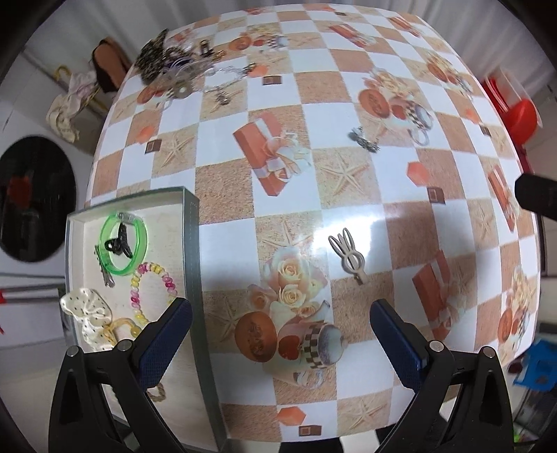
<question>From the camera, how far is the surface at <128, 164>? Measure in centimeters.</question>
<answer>22.4 centimeters.</answer>
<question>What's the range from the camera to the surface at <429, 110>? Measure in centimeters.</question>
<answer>20.7 centimeters.</answer>
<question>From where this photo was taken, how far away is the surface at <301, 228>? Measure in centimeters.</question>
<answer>20.0 centimeters.</answer>
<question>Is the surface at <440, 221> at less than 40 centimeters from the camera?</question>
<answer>Yes.</answer>
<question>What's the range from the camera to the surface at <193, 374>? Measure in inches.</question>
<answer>7.2 inches.</answer>
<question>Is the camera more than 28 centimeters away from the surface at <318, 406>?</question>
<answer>No.</answer>
